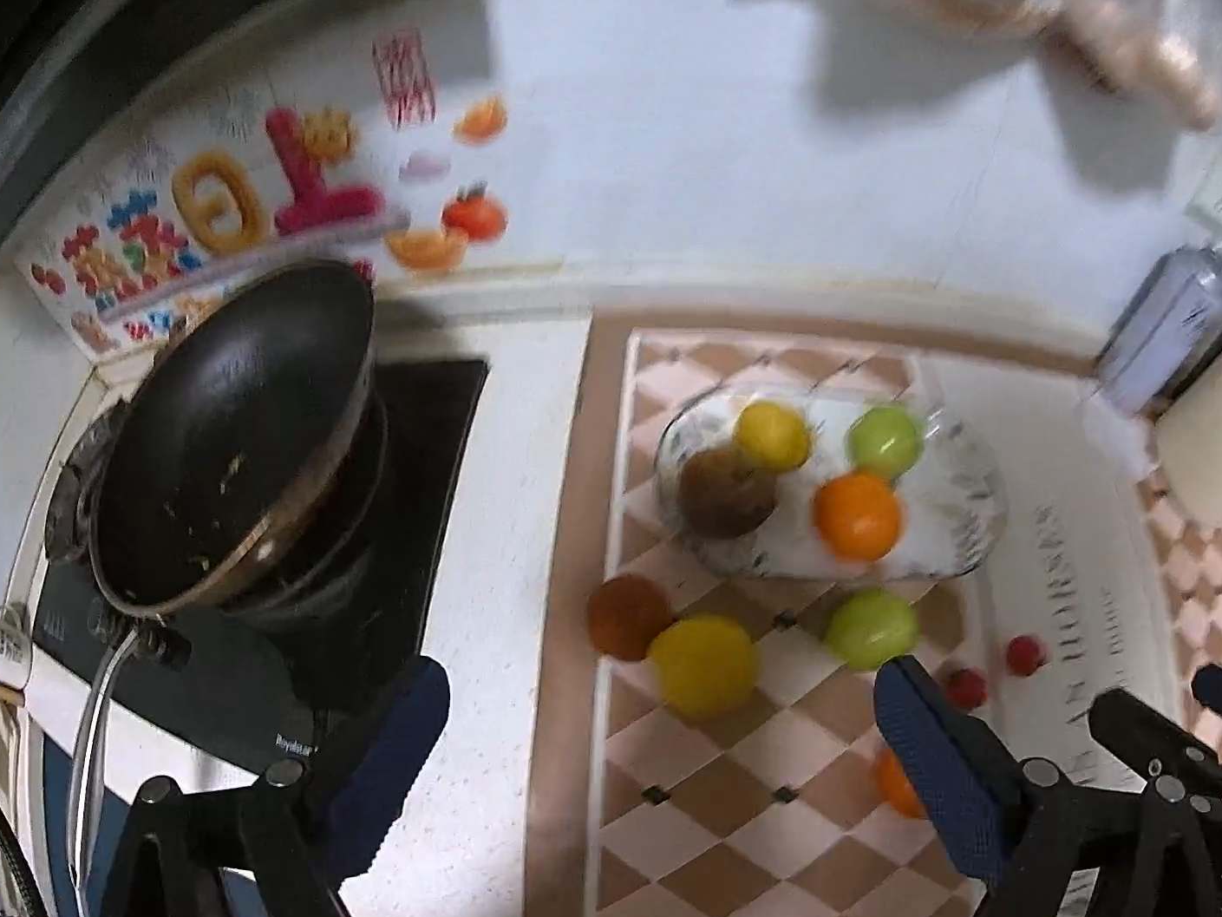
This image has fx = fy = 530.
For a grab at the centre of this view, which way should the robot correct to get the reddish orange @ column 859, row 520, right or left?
right
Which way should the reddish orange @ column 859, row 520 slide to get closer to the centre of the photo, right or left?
left
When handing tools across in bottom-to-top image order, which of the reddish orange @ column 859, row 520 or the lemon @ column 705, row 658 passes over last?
the reddish orange
